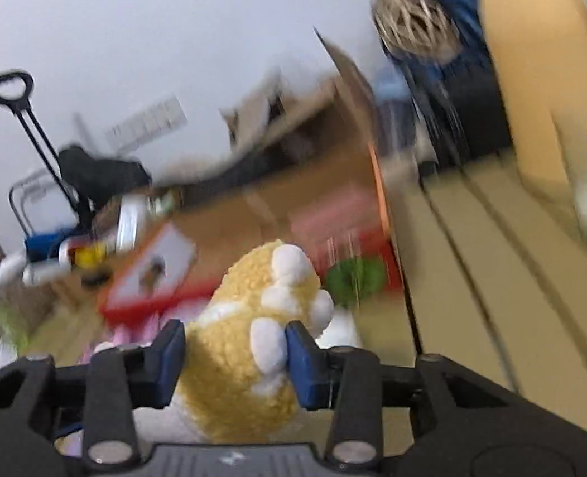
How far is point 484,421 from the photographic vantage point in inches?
2.51

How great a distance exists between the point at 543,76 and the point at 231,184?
45.7cm

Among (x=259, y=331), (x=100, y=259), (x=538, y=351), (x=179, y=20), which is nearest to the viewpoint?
(x=259, y=331)

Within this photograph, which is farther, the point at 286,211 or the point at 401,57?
the point at 401,57

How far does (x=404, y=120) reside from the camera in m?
0.64

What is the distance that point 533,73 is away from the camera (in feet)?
1.10

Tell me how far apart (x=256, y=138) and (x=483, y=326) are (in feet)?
1.65

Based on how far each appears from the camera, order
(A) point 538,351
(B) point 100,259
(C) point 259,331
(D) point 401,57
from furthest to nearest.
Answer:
1. (D) point 401,57
2. (B) point 100,259
3. (A) point 538,351
4. (C) point 259,331

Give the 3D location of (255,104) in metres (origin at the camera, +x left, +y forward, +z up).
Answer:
(0.071, 0.792, 0.266)

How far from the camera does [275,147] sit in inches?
28.27

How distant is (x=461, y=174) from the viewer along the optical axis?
51.4 centimetres

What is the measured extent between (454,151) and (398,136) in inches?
5.52

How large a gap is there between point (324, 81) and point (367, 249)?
0.75 m

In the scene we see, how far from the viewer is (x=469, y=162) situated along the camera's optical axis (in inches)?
20.60

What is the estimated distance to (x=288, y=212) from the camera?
0.57 meters

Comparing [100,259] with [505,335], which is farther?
[100,259]

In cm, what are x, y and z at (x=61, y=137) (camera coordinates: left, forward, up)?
(71.7, 112.7, 32.0)

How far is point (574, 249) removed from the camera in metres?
0.31

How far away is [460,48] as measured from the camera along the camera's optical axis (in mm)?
780

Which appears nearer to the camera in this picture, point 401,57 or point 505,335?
point 505,335

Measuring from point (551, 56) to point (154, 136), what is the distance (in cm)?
103.8

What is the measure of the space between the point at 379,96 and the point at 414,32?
0.869 feet

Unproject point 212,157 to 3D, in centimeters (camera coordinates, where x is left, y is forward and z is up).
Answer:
(22.4, 113.7, 22.9)
